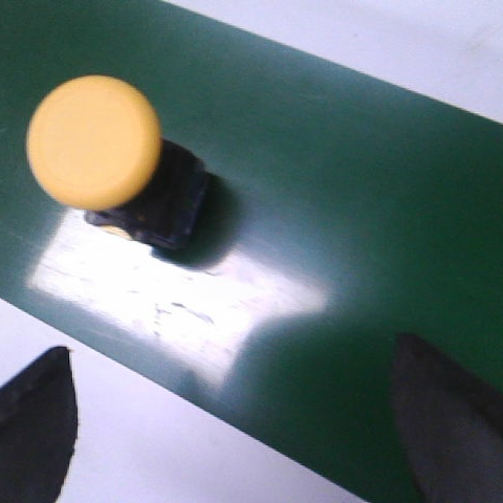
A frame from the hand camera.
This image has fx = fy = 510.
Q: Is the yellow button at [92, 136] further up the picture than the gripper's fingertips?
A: yes
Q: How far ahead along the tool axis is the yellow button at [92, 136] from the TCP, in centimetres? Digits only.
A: 3.6
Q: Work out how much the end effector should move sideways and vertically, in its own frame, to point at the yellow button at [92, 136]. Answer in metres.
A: 0.038 left; 0.049 up
